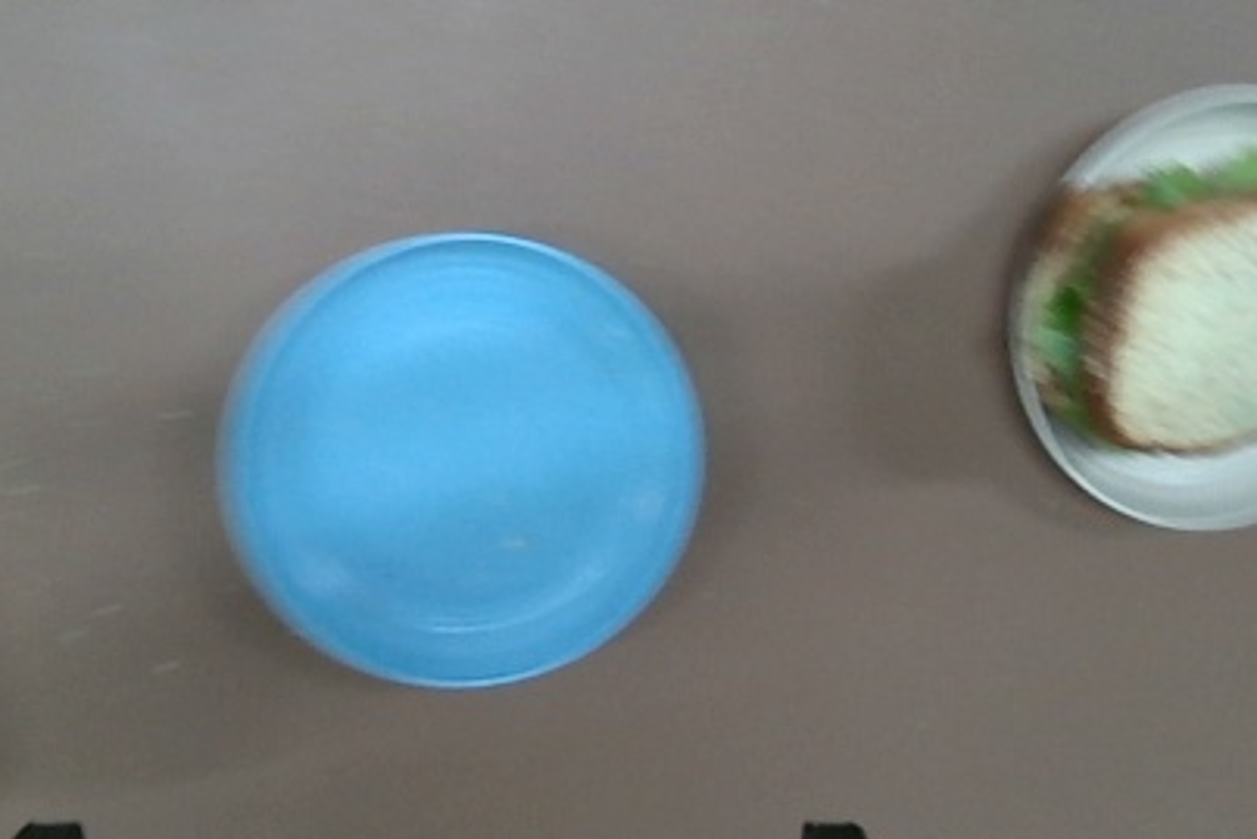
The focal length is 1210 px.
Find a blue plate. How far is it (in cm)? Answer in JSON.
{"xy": [463, 456], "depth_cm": 53.2}
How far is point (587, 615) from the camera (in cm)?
54.3
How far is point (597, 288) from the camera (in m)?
0.512
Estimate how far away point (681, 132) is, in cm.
52.4
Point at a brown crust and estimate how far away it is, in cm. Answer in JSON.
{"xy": [1143, 235], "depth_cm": 46.9}
